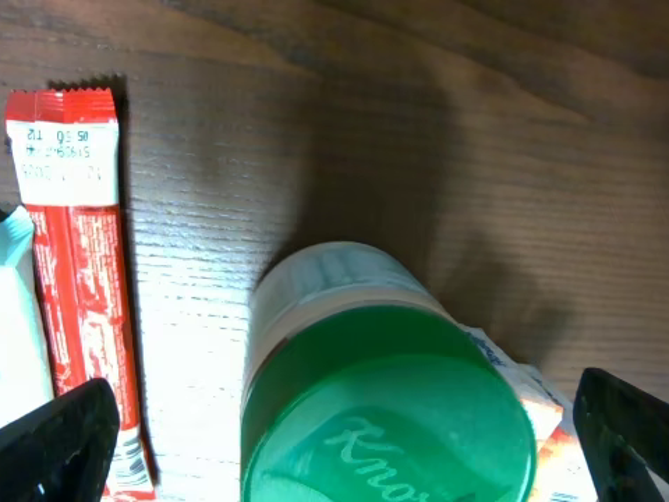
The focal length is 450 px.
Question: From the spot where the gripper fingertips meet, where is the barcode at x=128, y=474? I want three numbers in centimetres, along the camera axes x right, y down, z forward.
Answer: (-7.9, 5.1, 7.6)

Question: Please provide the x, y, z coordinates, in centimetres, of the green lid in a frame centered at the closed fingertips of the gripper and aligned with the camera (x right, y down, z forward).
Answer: (1.0, -0.2, -0.8)

